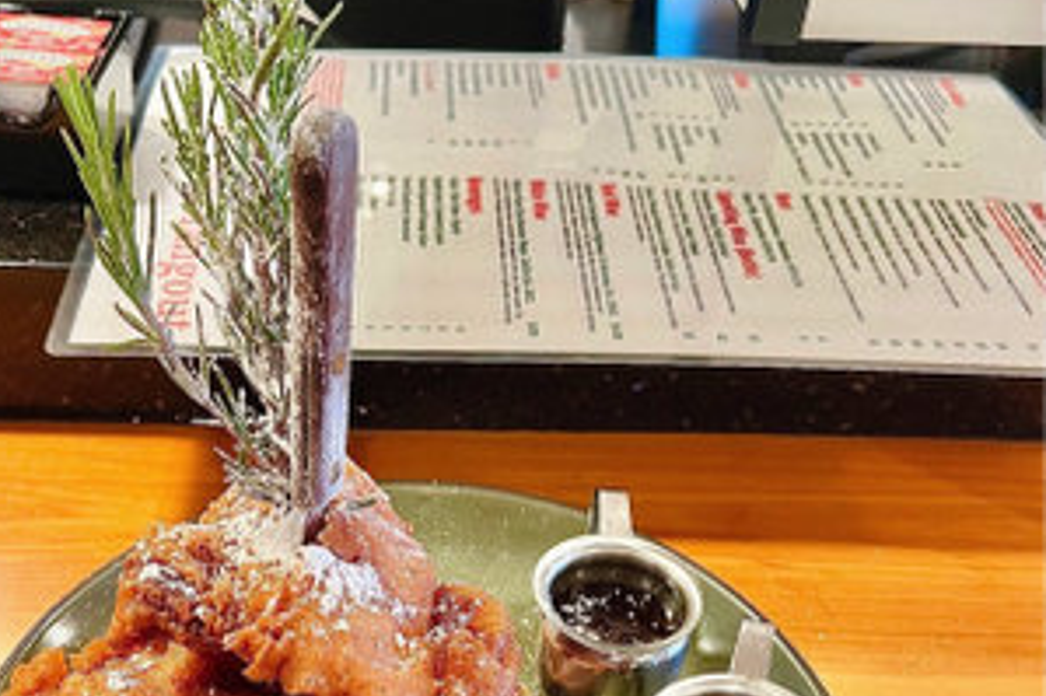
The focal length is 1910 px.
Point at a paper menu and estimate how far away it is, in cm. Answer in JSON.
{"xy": [666, 215], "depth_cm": 80.4}
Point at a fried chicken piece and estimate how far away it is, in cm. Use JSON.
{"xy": [302, 610], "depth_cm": 49.3}
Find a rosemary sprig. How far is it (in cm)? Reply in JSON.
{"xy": [225, 141], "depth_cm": 46.4}
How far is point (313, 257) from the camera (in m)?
0.442
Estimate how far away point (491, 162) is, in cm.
84.0
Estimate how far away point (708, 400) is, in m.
0.768
